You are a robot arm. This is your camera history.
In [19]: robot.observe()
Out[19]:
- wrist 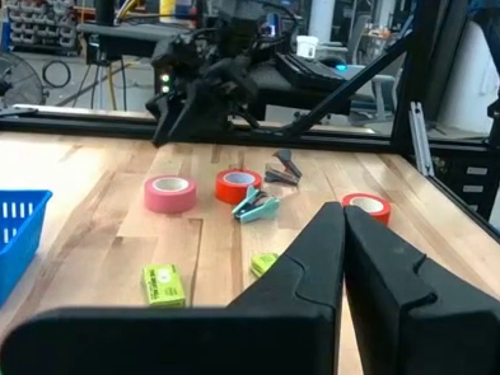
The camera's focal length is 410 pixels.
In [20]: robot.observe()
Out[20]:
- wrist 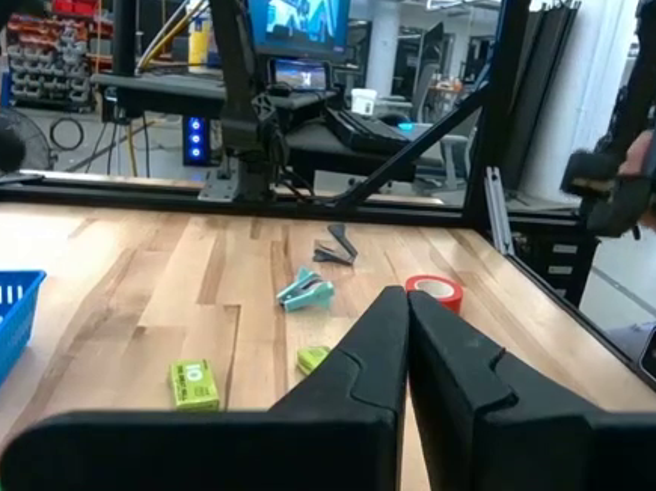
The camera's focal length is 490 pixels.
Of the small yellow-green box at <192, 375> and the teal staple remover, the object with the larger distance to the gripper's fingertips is the teal staple remover.
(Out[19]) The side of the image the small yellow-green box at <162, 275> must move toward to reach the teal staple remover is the right.
